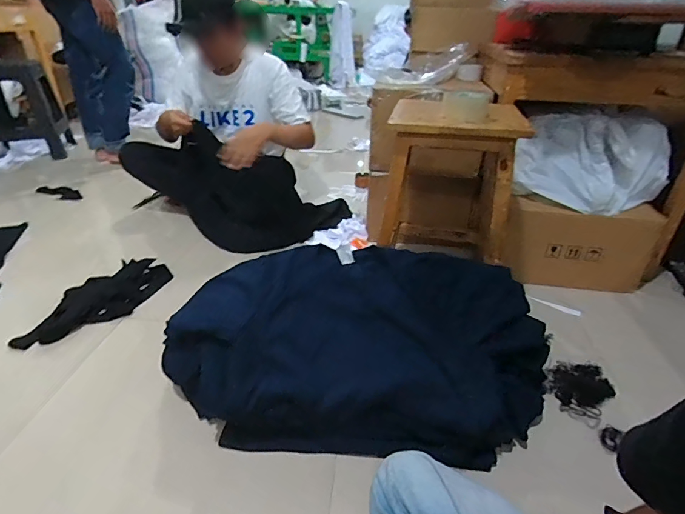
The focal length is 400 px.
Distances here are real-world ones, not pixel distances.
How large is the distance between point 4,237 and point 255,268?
1150 mm

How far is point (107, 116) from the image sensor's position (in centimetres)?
201.5

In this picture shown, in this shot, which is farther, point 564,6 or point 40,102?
point 40,102

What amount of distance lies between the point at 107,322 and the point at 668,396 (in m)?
1.27

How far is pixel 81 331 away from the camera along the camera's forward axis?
97.5 cm

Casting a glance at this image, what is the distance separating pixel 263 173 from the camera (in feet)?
4.77

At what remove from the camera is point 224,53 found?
153.1cm

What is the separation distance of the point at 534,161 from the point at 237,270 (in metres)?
0.85

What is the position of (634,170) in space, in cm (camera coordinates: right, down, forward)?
(77.6, -23.0, 106.7)

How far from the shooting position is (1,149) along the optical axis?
6.952 feet

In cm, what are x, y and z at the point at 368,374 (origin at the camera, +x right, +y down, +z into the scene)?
(4.9, 21.9, 75.0)

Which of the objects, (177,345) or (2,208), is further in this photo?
(2,208)

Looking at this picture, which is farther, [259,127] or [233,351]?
[259,127]

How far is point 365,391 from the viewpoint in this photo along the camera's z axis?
2.406 ft

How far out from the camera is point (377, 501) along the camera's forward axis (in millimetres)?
571

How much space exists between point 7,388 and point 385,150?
1.09 meters

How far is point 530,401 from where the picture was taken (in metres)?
0.75

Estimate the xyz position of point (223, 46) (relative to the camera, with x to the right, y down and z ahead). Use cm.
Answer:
(-45.4, -80.3, 153.1)

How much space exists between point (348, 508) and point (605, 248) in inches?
36.63

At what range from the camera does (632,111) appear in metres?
1.00

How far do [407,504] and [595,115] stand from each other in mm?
1031

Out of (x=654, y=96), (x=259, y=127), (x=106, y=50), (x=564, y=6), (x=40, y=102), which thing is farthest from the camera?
(x=40, y=102)

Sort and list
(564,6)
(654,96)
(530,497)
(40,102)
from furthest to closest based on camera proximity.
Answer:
(40,102), (654,96), (564,6), (530,497)
